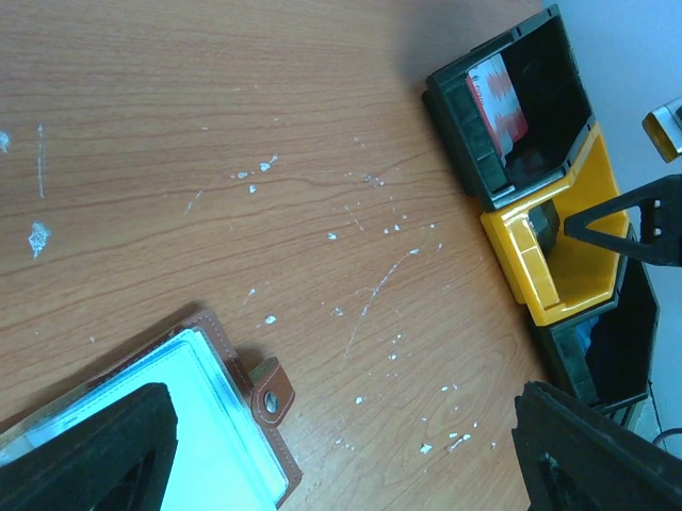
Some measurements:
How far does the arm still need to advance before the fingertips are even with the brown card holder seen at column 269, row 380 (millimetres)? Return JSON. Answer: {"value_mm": 78}
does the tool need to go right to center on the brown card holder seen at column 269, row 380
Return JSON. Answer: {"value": false}
